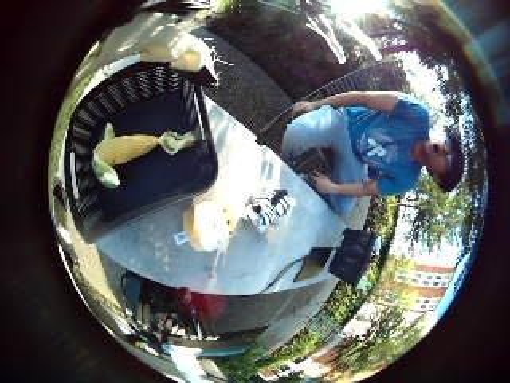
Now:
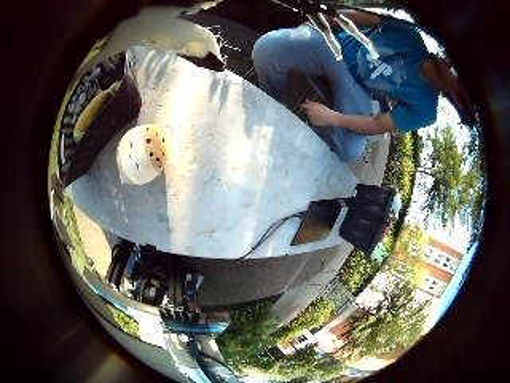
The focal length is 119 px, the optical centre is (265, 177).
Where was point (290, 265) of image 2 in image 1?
[279, 300]
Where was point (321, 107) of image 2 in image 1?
[326, 180]
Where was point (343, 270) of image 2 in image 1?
[329, 303]
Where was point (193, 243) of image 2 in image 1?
[227, 285]
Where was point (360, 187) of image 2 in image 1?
[347, 231]
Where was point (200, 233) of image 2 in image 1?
[234, 277]
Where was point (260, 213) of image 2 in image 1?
[279, 259]
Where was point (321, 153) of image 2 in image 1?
[322, 212]
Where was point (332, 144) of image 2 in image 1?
[330, 203]
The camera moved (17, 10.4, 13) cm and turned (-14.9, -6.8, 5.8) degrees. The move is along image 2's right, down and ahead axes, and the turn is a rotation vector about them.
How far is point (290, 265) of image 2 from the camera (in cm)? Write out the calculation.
Match in image 1: (279, 300)
Lens distortion: too large to triangulate
Estimated depth ≈ 157.2 cm
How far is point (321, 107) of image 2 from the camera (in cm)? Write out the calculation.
Match in image 1: (326, 180)
Lens distortion: too large to triangulate
Estimated depth ≈ 39.8 cm
